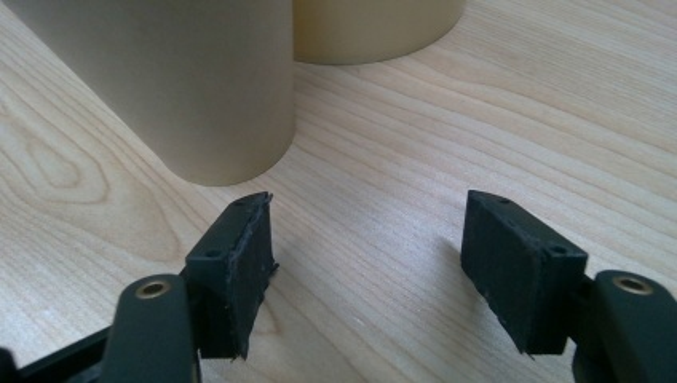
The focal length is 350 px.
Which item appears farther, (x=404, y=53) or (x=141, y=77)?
(x=404, y=53)

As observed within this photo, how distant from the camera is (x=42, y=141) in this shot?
13.3 centimetres

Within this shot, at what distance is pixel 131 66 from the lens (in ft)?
0.241

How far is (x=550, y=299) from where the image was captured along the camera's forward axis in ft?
0.208

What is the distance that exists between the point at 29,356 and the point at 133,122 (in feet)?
0.229

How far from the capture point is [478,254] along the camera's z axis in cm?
8.4

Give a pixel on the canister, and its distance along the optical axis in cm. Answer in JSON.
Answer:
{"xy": [376, 26], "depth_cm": 13.9}

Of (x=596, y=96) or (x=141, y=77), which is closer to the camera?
(x=141, y=77)

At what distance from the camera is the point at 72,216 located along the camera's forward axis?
116mm

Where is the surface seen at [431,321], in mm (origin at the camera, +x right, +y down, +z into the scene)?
(27, 37, 99)

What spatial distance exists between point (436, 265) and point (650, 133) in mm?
105

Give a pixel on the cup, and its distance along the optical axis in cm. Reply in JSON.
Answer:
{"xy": [182, 88], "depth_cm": 8.2}

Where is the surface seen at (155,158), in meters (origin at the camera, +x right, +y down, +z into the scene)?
(-0.068, -0.012, 0.128)

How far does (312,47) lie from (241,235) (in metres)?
0.104

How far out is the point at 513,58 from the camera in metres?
0.157

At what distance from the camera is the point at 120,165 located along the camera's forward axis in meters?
0.127

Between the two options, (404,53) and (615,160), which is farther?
(404,53)

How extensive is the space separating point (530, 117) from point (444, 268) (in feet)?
0.252

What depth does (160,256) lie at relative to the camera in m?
0.109
